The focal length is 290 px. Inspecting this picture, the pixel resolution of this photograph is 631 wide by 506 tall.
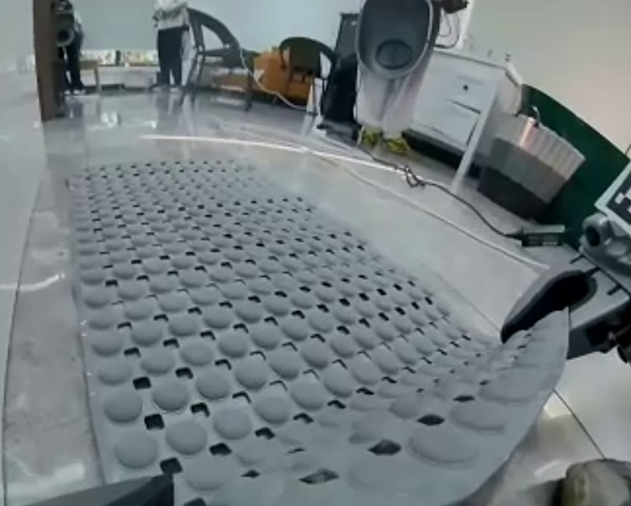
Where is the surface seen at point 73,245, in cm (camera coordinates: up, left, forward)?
(2.3, 24.1, 24.2)

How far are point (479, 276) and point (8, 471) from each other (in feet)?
1.95

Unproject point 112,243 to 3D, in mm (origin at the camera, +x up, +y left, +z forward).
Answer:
(21, 203, 262)

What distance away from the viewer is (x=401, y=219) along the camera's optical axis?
0.59 m

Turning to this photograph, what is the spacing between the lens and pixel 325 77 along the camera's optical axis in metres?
2.79

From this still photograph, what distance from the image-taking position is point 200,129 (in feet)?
3.13

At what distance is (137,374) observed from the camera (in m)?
0.15

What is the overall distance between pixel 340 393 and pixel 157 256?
20.7 centimetres

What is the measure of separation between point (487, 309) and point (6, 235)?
54.4 centimetres

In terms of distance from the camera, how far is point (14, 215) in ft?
0.69

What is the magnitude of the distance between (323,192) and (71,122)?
41.71 inches

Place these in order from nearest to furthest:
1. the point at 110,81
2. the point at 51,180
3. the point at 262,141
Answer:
1. the point at 51,180
2. the point at 262,141
3. the point at 110,81

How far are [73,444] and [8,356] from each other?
90mm

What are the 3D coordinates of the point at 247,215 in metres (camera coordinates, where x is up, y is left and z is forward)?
(0.051, 0.087, 0.390)

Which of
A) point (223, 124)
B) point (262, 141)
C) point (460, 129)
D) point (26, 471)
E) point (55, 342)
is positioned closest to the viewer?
point (26, 471)

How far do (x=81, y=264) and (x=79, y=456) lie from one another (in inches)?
7.38

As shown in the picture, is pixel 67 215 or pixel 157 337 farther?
pixel 67 215

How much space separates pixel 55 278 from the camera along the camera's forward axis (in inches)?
7.74

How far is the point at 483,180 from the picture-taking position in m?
1.52

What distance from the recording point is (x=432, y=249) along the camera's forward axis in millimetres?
511

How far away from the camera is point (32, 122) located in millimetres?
357

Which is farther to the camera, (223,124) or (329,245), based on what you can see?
(223,124)

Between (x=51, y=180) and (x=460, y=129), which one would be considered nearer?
(x=51, y=180)
